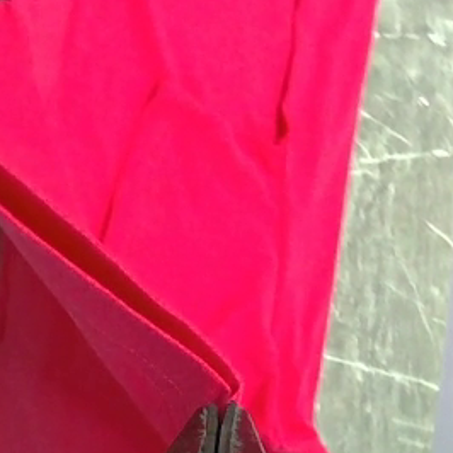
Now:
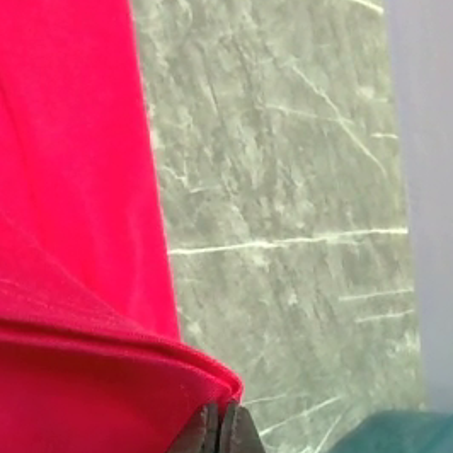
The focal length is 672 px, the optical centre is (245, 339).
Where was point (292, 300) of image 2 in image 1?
[368, 409]
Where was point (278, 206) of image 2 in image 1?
[376, 346]
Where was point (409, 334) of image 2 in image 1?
out of view
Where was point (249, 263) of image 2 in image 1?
[354, 376]
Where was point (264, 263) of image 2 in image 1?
[361, 379]
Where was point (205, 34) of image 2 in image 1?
[367, 234]
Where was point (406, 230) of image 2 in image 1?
[438, 388]
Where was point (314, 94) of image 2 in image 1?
[409, 283]
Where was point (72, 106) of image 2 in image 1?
[307, 255]
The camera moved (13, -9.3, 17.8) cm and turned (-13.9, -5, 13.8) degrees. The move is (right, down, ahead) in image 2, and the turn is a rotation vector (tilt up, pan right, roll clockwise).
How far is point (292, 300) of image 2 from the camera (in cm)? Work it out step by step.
Match in image 1: (368, 409)
Lens distortion: small
With the camera's turn undone = (368, 409) rotated by (13.9, 5, -13.8) degrees = (425, 207)
Shift in x = 425 - 292 = 133 px
Pixels from centre = 425 - 245 = 180 px
Depth = (focal length · move right - pixels from centre · move ahead) / shift = (672 · 13 - 180 · 17.8) / 133 = (8736 - 3204) / 133 = 5532 / 133 = 41.6 cm
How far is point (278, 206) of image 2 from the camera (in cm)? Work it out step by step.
Match in image 1: (376, 346)
Lens distortion: small
With the camera's turn undone = (376, 346) rotated by (13.9, 5, -13.8) degrees = (421, 139)
Shift in x = 421 - 278 = 143 px
Pixels from centre = 421 - 245 = 176 px
Depth = (focal length · move right - pixels from centre · move ahead) / shift = (672 · 13 - 176 · 17.8) / 143 = (8736 - 3132.8) / 143 = 5603.2 / 143 = 39.2 cm
